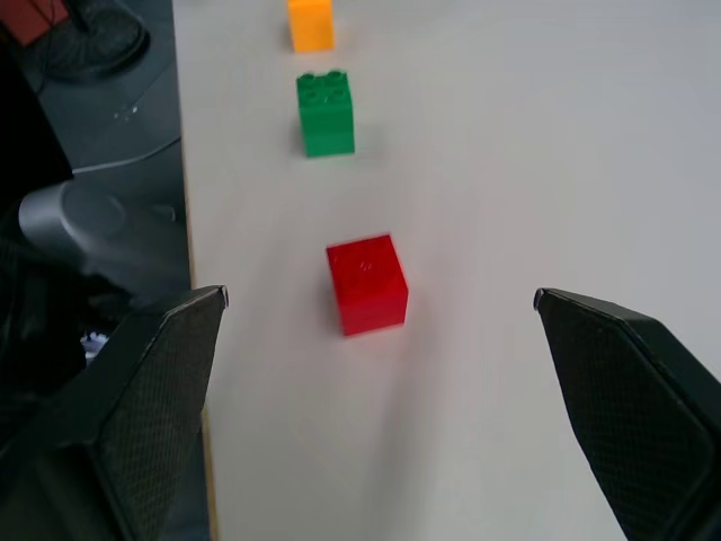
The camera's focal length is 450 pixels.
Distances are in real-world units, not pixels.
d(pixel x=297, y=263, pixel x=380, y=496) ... 117 mm.
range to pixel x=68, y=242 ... 384 mm.
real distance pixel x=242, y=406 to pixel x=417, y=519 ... 85 mm.
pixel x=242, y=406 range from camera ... 194 mm.
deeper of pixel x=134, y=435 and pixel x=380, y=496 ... Pixel x=380, y=496.
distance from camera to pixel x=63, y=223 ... 382 mm.
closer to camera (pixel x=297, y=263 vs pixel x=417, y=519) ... Pixel x=417, y=519.
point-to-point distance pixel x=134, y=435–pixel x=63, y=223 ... 397 mm.
